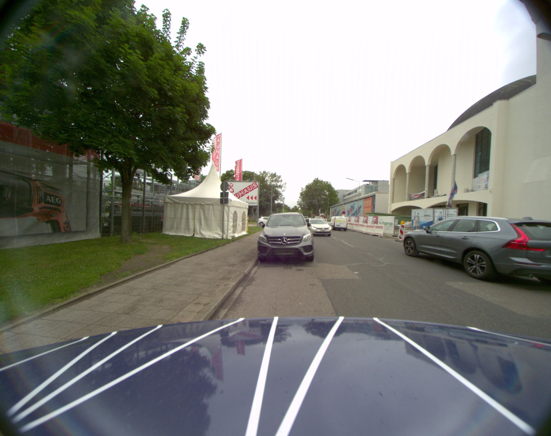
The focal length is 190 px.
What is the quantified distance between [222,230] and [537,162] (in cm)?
2216

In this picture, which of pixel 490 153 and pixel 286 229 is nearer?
pixel 286 229

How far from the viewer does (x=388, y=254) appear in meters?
8.72

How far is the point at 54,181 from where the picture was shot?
701 centimetres

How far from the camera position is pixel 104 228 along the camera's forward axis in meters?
8.95

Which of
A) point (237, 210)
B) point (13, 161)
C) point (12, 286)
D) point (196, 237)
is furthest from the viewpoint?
point (237, 210)

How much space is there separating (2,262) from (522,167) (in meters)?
28.3

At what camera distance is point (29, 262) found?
5043mm

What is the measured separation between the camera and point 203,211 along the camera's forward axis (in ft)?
36.8

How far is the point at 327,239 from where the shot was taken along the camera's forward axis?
1421 cm

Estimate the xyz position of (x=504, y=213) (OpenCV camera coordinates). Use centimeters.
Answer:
(1886, -57, 1601)

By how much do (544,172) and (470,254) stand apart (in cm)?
1580

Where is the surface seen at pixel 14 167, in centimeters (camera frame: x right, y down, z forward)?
(-812, -162, 599)

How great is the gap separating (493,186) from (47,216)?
1109 inches

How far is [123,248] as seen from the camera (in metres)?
7.14

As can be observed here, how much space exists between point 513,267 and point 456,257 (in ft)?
4.90

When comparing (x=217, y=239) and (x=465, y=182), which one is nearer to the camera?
(x=217, y=239)

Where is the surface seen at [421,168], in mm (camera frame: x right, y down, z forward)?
(24705, -8854, 32958)

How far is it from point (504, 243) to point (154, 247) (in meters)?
11.2

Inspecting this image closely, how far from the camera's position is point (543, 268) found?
3.71 m

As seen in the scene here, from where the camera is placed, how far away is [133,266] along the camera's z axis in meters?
5.59

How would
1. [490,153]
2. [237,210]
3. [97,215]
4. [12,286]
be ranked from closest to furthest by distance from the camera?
[12,286], [97,215], [237,210], [490,153]
